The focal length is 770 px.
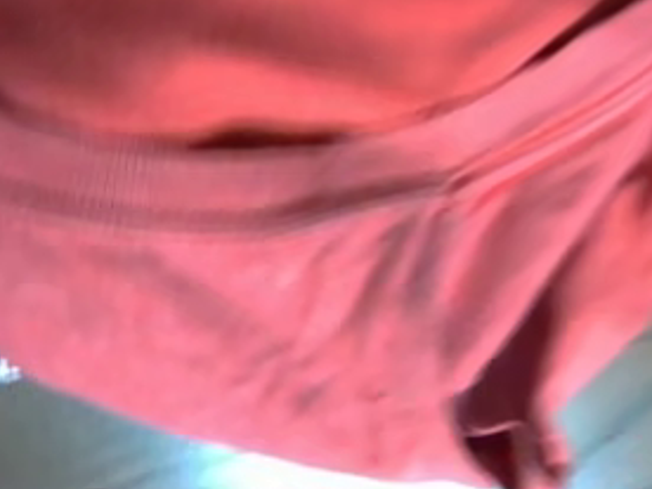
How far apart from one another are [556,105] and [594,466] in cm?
15.4

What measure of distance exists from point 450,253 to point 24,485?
0.15 m

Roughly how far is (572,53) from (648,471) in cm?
17.4

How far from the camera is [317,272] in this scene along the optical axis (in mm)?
179

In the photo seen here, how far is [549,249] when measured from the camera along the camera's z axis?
179mm

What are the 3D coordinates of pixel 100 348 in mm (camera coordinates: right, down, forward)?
(-48, 23, 183)

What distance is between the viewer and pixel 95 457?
0.25 meters

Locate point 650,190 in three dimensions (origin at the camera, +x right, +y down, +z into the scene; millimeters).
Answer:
(82, -14, 183)

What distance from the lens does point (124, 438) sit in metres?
0.25

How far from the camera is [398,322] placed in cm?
18.3

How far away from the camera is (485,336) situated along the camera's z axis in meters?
0.18

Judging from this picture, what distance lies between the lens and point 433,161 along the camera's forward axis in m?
0.17

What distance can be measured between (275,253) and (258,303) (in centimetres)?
1.3

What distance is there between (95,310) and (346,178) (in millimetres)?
61

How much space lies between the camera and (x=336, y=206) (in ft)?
0.57

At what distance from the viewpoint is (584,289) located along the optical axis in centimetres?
18.5

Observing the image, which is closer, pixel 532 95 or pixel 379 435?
pixel 532 95

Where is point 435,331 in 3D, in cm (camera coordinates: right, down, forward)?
(2.7, 2.1, 18.3)
